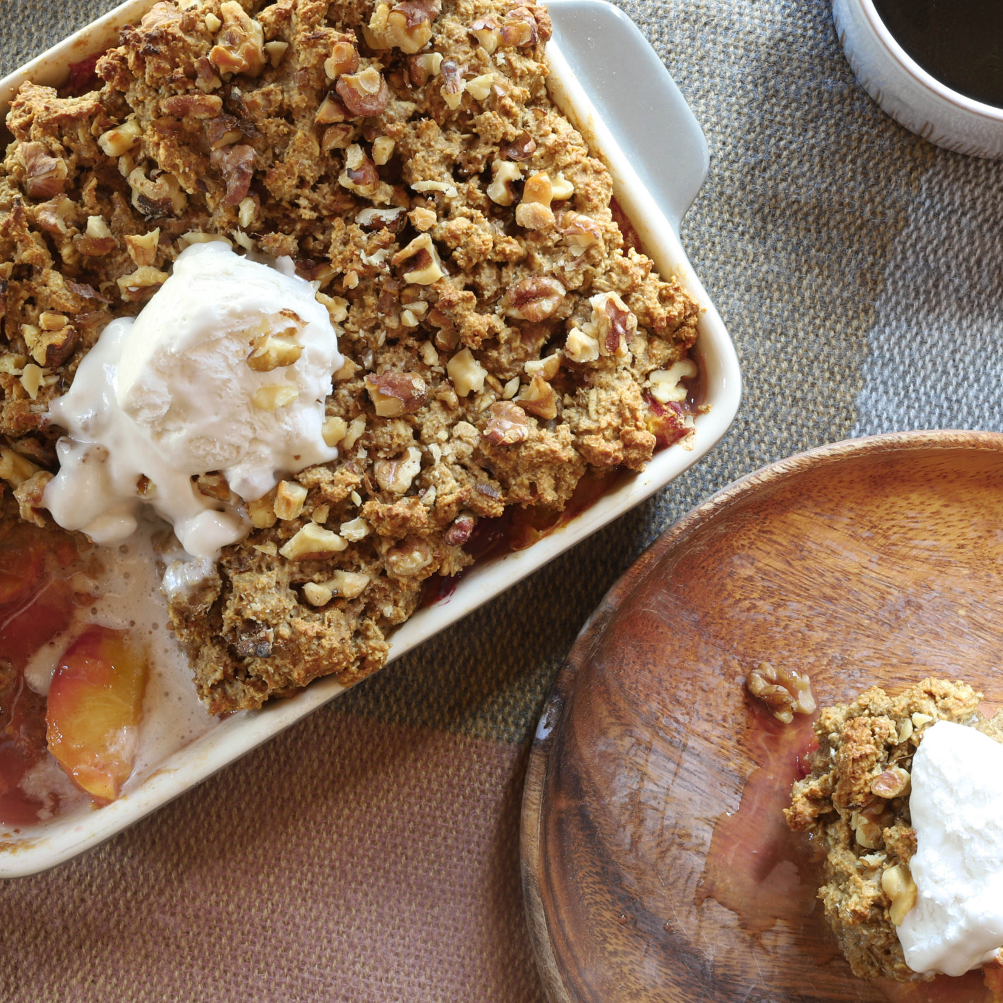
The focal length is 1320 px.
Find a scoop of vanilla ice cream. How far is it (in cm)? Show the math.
Position in the image: (196, 402)
Edge pixels: (74, 529), (308, 284)
Size in the image = sqrt((308 - 74)^2 + (529 - 284)^2) = 339 px
Physical size: about 8.2 cm
Distance = focal length * physical size / size in the image = 1320 * 8.2 / 339 = 31.9 cm
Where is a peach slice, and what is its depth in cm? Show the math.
Position in the image: (96, 710)
Edge pixels: (93, 796), (101, 626)
Size in the image = sqrt((101 - 93)^2 + (796 - 626)^2) = 170 px
Physical size: about 4.6 cm
Distance = focal length * physical size / size in the image = 1320 * 4.6 / 170 = 35.7 cm
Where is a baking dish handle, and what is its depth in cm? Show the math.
Position in the image: (636, 101)
Edge pixels: (574, 1), (695, 197)
Size in the image = sqrt((695 - 574)^2 + (197 - 1)^2) = 230 px
Physical size: about 6.4 cm
Distance = focal length * physical size / size in the image = 1320 * 6.4 / 230 = 36.7 cm
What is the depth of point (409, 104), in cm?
32.8
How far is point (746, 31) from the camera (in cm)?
41.2
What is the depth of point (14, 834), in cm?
35.0
